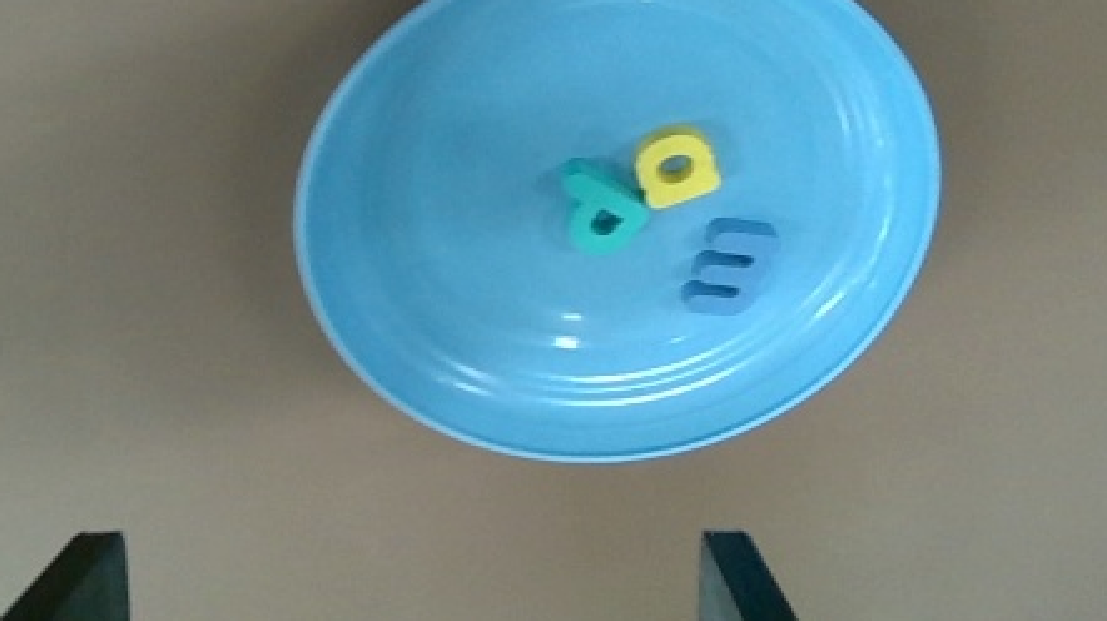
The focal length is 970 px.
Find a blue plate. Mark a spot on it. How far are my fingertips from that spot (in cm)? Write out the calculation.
Where the fingertips would meet: pixel (417, 553), depth ≈ 16.4 cm
Blue plate: pixel (524, 344), depth ≈ 34.2 cm
Forward = object depth - fingertip depth = 34.2 - 16.4 = 17.8 cm
Right of the fingertips ≈ 2.7 cm
Down from the fingertips ≈ -0.7 cm
Distance = √(forward² + right² + down²) = √(17.8² + 2.7² + (-0.7)²) = 18.0 cm
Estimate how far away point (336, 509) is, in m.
0.39
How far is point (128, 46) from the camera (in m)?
0.29
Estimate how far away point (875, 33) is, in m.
0.27
